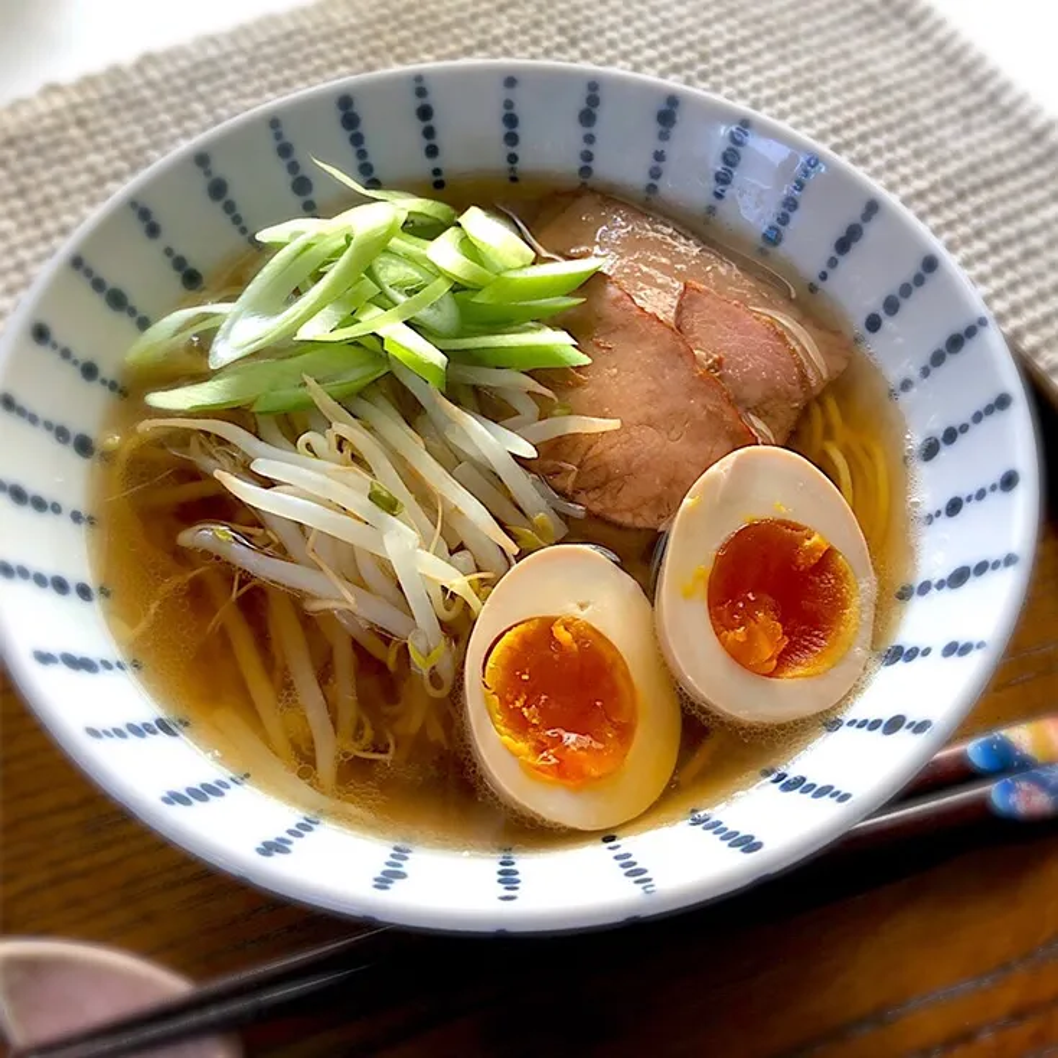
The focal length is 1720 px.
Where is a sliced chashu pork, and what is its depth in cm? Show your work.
Location: (673, 267)
Endpoints: (547, 203), (846, 362)
Apparent size = sqrt((846 - 547)**2 + (362 - 203)**2) = 339 px
True size ~ 7.7 cm
Distance from the camera = focal length * true size / apparent size = 1720 * 7.7 / 339 = 39.1 cm
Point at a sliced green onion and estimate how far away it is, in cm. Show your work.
Location: (260, 379)
Endpoints: (150, 405), (372, 353)
Apparent size = sqrt((372 - 150)**2 + (405 - 353)**2) = 228 px
True size ~ 4.7 cm
Distance from the camera = focal length * true size / apparent size = 1720 * 4.7 / 228 = 35.5 cm
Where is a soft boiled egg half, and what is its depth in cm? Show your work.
Location: (571, 691)
Endpoints: (548, 549), (594, 829)
Apparent size = sqrt((594 - 548)**2 + (829 - 549)**2) = 284 px
True size ~ 5.5 cm
Distance from the camera = focal length * true size / apparent size = 1720 * 5.5 / 284 = 33.3 cm
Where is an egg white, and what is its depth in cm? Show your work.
Location: (646, 668)
Endpoints: (557, 547), (600, 829)
Apparent size = sqrt((600 - 557)**2 + (829 - 547)**2) = 285 px
True size ~ 5.6 cm
Distance from the camera = focal length * true size / apparent size = 1720 * 5.6 / 285 = 33.8 cm
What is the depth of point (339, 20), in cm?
45.4
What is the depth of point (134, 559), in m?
0.359
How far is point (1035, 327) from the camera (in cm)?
40.4
